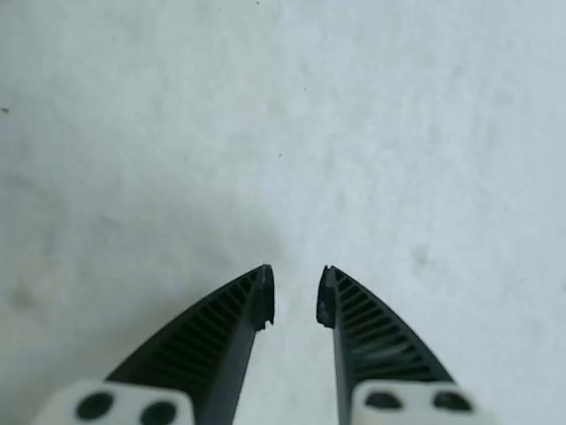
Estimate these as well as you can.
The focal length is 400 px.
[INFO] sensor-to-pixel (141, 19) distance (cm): 15.7
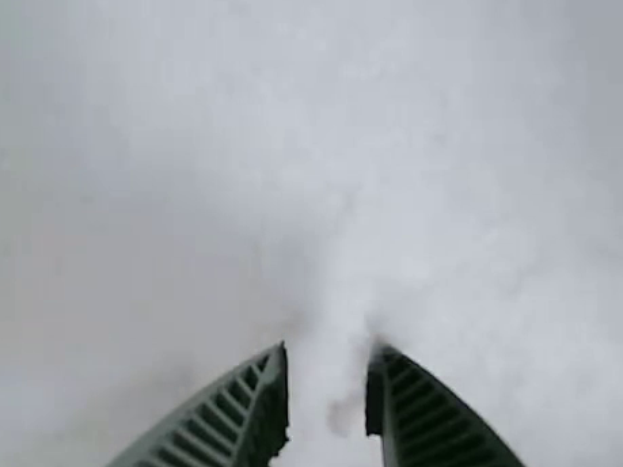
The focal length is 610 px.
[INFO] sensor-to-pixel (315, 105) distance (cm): 14.7
